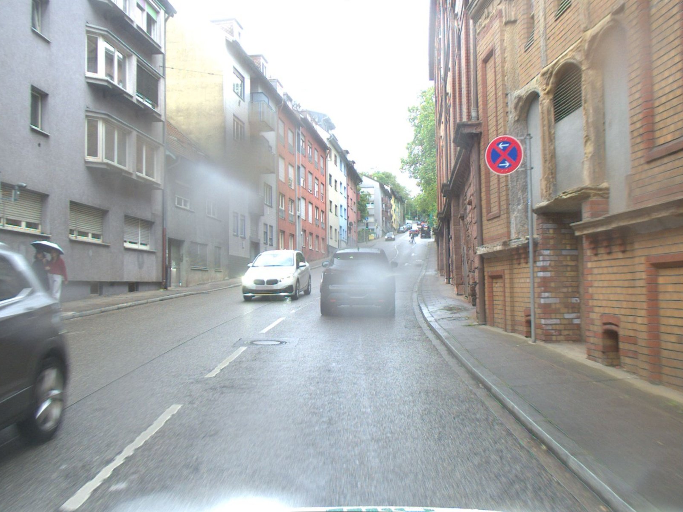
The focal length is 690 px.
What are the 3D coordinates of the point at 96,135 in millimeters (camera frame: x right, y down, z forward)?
(-9120, -4298, 25676)

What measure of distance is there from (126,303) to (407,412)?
55.3ft

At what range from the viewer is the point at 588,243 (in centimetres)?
895

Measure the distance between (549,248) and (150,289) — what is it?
68.5ft

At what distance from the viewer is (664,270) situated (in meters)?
7.22

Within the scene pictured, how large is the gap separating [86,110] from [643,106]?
19.6 m

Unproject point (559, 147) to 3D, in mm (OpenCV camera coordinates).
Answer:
(3304, -1568, 10416)

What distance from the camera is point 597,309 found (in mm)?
8815

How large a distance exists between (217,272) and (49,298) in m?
31.4

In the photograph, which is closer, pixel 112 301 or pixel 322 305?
pixel 322 305

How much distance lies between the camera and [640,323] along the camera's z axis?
779 cm

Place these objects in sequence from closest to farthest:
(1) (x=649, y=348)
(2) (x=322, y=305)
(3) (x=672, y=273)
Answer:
(3) (x=672, y=273)
(1) (x=649, y=348)
(2) (x=322, y=305)

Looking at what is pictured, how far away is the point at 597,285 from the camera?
884cm

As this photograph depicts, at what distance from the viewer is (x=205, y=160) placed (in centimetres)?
3698

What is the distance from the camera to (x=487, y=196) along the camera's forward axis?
44.0 feet

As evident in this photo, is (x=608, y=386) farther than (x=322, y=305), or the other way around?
(x=322, y=305)

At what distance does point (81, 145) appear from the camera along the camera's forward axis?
2249cm

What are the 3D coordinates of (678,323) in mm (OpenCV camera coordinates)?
(3413, 648, 6962)

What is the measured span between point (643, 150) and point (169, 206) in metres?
25.1

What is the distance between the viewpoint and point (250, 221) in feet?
143

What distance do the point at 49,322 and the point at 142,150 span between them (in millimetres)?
23989

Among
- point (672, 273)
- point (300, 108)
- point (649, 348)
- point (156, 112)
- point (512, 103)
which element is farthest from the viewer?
point (300, 108)
